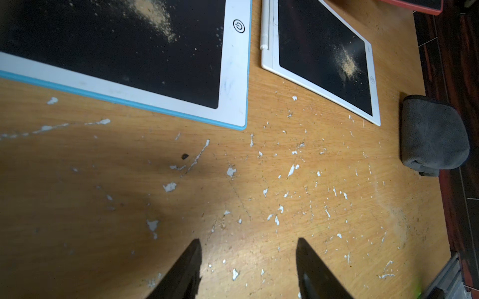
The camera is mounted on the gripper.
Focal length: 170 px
the white drawing tablet located at (321, 57) fingertip range: 243 mm
sideways alignment to the blue-edged drawing tablet located at (117, 51): Left by 86 mm
gripper advance to level with the blue-edged drawing tablet located at (117, 51): 66 mm
